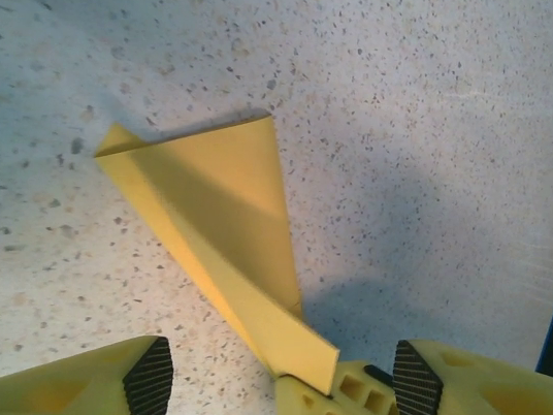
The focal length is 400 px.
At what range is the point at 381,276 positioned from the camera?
0.267 meters

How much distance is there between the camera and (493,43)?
0.307 metres

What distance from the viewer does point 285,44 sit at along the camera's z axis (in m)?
0.178

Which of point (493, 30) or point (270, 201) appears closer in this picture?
point (270, 201)

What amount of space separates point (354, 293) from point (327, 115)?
4.44 inches

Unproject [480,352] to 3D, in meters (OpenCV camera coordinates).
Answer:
(0.218, 0.155, 0.425)

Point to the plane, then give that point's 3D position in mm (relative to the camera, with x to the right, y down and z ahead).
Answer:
(219, 220), at (-24, 5, 171)

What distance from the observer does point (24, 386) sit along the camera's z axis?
0.067 m

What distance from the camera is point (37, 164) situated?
12.4cm

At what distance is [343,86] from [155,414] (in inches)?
6.79

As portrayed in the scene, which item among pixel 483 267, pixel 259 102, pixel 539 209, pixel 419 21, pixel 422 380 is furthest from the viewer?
pixel 539 209

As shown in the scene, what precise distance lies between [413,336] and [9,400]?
301mm

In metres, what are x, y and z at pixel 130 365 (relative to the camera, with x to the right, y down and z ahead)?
(-0.027, 0.030, 0.074)

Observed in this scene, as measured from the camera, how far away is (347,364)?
192 millimetres

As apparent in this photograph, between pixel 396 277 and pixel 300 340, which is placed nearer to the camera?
pixel 300 340

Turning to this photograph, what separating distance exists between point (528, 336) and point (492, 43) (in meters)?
0.422

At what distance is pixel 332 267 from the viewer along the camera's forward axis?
0.231 metres

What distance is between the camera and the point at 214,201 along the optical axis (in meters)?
0.168
